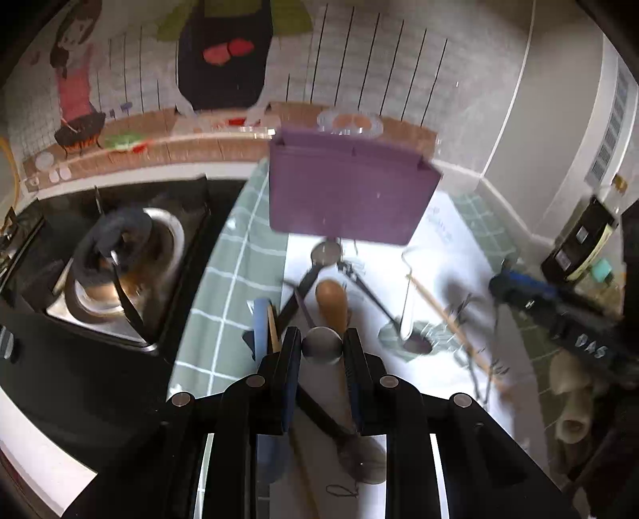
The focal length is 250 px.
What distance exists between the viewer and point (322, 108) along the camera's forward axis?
347 mm

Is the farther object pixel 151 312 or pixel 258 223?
pixel 258 223

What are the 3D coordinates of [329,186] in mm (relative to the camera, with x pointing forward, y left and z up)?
(240, -9, 85)

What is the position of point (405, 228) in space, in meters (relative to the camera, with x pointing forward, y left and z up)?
(0.280, -0.102, 0.050)

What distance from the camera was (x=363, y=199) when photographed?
0.824ft

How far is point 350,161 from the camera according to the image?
21.8cm

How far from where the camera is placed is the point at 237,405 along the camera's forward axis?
62mm

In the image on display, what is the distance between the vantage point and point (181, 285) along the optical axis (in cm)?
21.1

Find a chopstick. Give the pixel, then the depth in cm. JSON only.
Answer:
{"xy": [446, 318], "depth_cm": 23.9}

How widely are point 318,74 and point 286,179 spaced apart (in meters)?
0.23

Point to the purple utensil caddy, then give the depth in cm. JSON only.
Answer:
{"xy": [352, 192], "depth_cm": 24.4}

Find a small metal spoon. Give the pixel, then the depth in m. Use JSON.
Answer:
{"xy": [322, 351], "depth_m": 0.120}

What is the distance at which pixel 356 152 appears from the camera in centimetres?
28.0

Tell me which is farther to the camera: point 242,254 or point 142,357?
point 242,254

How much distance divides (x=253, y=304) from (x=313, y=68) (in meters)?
0.36

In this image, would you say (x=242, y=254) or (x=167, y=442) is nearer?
(x=167, y=442)

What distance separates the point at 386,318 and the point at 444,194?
34.1 cm

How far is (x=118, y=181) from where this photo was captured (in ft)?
1.11

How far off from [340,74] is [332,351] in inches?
15.65

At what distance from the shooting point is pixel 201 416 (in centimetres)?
6.1
